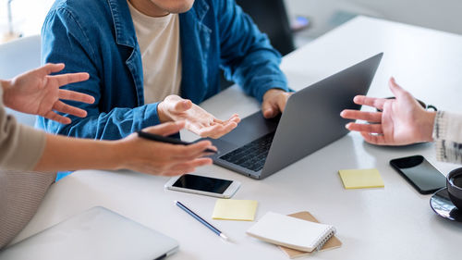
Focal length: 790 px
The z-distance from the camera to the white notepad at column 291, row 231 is 132 centimetres.
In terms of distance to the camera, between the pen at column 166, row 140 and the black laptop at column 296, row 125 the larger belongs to the black laptop.
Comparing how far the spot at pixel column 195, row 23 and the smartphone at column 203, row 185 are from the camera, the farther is the spot at pixel column 195, row 23.
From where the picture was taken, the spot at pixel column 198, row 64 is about 187 centimetres away.
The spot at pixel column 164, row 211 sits 140 centimetres from the camera.
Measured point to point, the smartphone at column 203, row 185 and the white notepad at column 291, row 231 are 22 centimetres apart.
